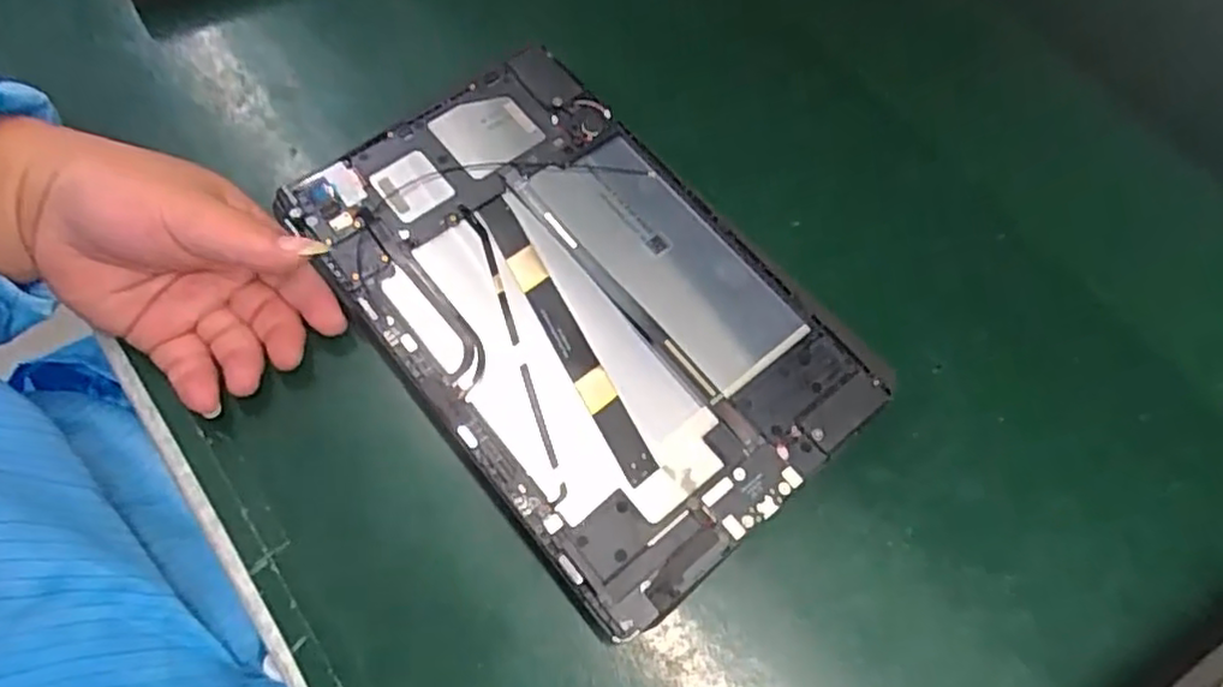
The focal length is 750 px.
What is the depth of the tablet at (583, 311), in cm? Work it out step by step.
Endpoints: (431, 107), (762, 523)
Actual span ≈ 22.7 cm
Span in pixels = √((762 − 431)² + (523 − 107)²) = 532 px
Distance = focal length × actual span ÷ span in pixels = 750 × 22.7 ÷ 532 = 32.0 cm
